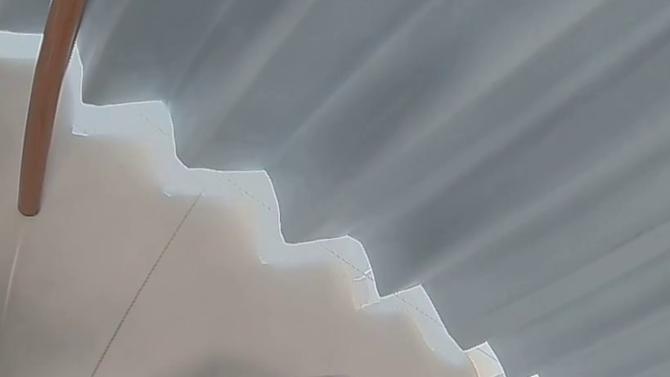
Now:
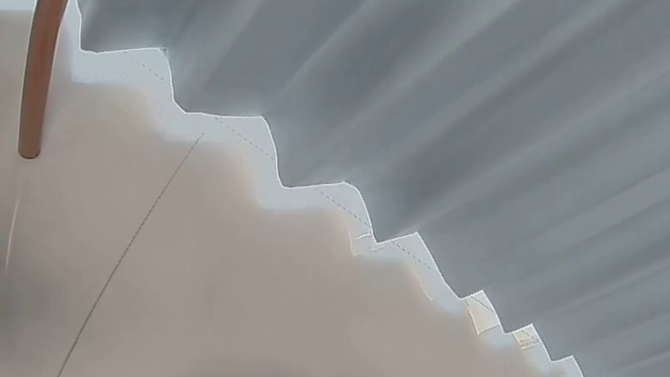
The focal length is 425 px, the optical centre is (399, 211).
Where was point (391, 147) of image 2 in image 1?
[394, 202]
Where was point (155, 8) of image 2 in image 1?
[158, 63]
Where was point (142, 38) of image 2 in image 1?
[144, 92]
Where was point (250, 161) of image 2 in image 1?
[253, 217]
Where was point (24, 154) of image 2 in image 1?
[24, 211]
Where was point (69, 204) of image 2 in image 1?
[70, 263]
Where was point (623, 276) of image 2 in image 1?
[628, 324]
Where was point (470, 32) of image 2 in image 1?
[476, 93]
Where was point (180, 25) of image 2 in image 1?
[182, 79]
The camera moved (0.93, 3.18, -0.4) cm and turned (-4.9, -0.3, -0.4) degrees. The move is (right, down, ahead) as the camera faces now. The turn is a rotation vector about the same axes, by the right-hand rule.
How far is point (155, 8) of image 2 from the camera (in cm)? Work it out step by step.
In image 1: (158, 63)
Lens distortion: too large to triangulate
Depth ≈ 51.9 cm
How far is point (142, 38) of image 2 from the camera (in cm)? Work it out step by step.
In image 1: (144, 92)
Lens distortion: too large to triangulate
Depth ≈ 55.2 cm
